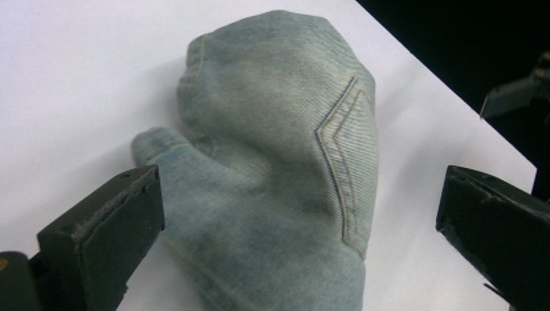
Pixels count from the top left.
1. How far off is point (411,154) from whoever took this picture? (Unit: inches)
12.9 inches.
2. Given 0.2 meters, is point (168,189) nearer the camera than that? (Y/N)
Y.
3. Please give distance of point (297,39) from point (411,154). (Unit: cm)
22.4 centimeters.
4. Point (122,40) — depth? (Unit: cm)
24.9 centimeters.
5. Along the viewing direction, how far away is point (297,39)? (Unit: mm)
170 millimeters.
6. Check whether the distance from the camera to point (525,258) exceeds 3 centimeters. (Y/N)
Y.
